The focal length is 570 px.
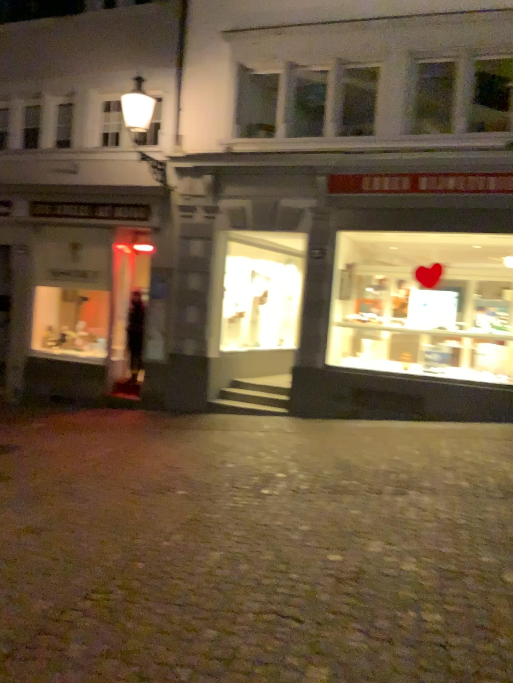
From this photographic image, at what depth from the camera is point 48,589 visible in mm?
3051

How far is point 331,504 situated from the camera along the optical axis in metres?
4.34

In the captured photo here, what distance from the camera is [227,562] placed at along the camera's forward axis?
3.31m

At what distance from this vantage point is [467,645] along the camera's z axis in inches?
93.5

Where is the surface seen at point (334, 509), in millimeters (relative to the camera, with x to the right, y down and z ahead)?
(581, 1302, 4230)

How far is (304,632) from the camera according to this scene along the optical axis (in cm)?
253

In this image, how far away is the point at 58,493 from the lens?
4652mm

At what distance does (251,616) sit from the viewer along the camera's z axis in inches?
106

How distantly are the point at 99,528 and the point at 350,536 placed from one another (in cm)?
171

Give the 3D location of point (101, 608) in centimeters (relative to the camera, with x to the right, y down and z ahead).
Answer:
(-76, 135, 281)

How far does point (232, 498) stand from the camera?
4445 mm

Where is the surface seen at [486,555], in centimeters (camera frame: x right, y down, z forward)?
(136, 131, 337)

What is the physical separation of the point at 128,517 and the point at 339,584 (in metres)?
1.77

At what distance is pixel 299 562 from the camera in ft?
10.8
